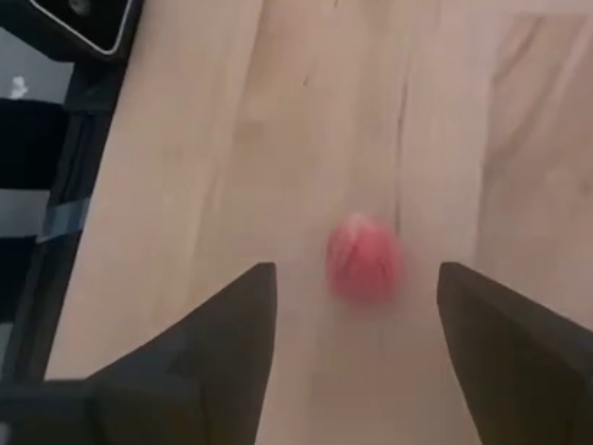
[request] What is the depth value of the small red fruit? No need to be exact.
[reply] 146 millimeters
[request] Is the closest approach of the TCP's axis to the small red fruit within 30 millimeters? (Y/N)
[reply] Y
